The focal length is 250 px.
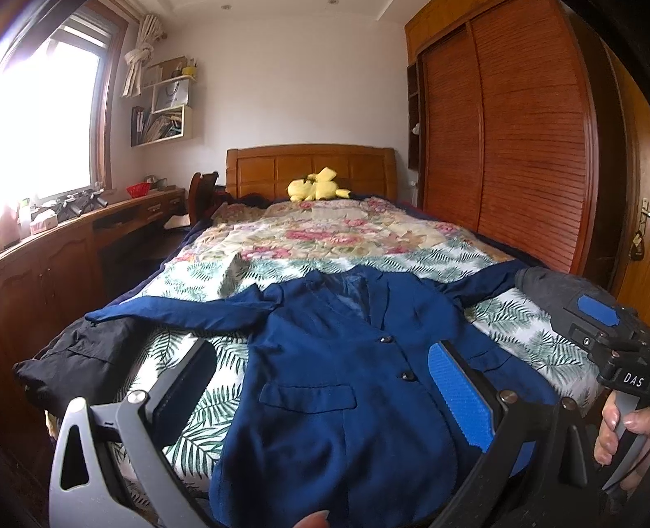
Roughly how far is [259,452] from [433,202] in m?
1.836

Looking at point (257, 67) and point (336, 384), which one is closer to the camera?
point (336, 384)

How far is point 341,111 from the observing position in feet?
6.314

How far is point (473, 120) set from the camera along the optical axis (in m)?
1.082

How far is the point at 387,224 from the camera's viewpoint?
1403mm

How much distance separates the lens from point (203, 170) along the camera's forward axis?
1944 millimetres

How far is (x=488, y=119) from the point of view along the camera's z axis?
95.5cm

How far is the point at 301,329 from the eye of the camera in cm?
45.8

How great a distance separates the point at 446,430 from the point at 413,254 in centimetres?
74.6

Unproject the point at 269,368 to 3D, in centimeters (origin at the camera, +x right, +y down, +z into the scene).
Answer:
(-8.3, 15.7, 35.0)

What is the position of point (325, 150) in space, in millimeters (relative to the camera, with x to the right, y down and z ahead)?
(4, -956, 1967)

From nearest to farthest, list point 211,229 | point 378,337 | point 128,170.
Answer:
point 378,337
point 211,229
point 128,170

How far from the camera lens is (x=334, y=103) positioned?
189.2 centimetres

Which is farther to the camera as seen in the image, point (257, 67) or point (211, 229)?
point (257, 67)

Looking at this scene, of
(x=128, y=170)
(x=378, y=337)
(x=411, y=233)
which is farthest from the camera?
(x=128, y=170)

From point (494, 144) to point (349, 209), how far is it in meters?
1.040

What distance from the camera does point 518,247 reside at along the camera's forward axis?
90.7 cm

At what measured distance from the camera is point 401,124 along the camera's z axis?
201.8 centimetres

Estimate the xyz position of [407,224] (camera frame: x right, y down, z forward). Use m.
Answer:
(0.427, -0.206, 1.254)

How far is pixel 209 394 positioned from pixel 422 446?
0.293m

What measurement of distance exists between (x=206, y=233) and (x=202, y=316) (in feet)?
3.052

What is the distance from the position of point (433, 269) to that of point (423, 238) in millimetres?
303

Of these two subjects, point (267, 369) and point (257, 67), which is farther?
point (257, 67)
